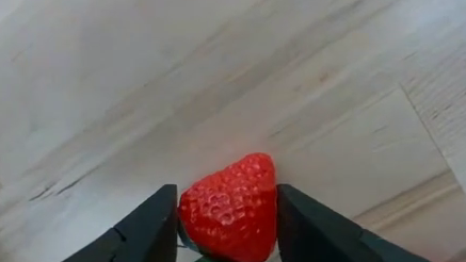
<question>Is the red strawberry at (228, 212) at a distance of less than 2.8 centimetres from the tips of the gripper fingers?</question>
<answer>Yes</answer>
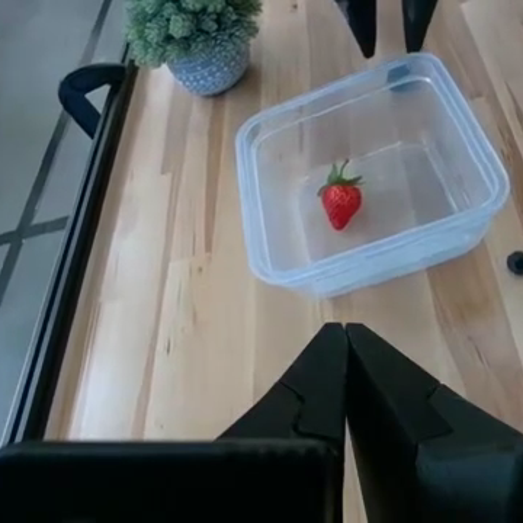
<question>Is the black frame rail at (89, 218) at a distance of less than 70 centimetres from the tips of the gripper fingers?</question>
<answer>Yes</answer>
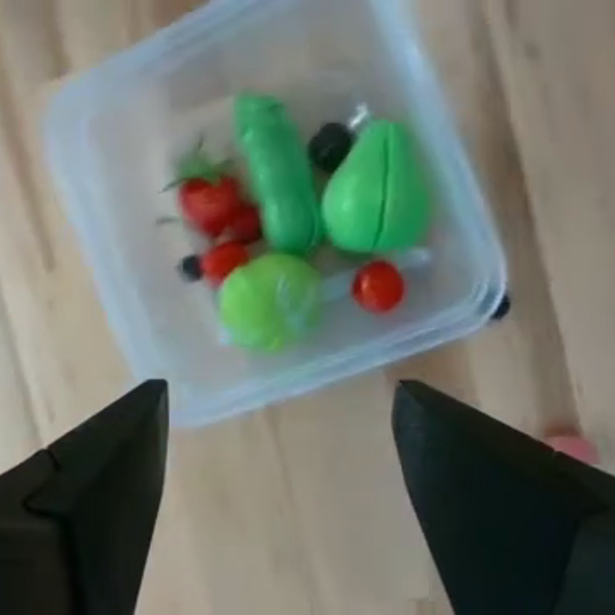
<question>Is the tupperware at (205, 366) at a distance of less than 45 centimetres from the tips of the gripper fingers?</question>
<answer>Yes</answer>
